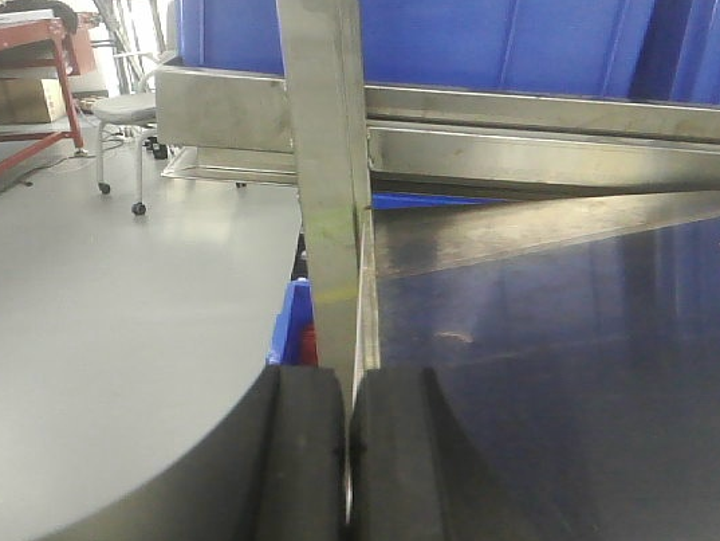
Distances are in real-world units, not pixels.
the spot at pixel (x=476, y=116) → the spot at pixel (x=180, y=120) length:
10.7 inches
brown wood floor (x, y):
not visible
